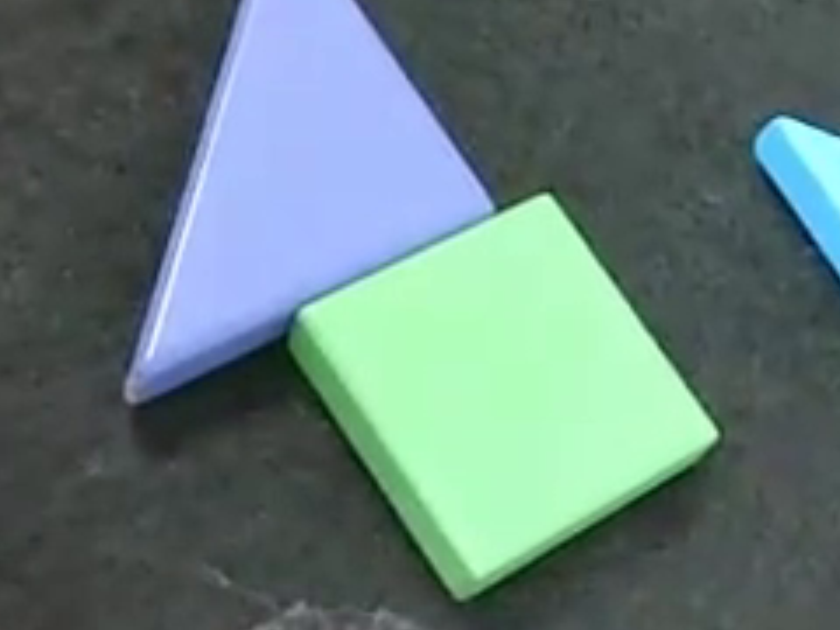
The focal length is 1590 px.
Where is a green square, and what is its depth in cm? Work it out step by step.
Position in the image: (484, 369)
Opposite edges: (414, 257), (591, 522)
Size in the image = sqrt((591 - 414)^2 + (522 - 257)^2) = 319 px
Actual size ≈ 3.5 cm
Distance = focal length * actual size / size in the image = 1590 * 3.5 / 319 = 17.4 cm
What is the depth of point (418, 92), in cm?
19.4
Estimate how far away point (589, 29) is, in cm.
20.5
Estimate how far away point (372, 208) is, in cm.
17.9
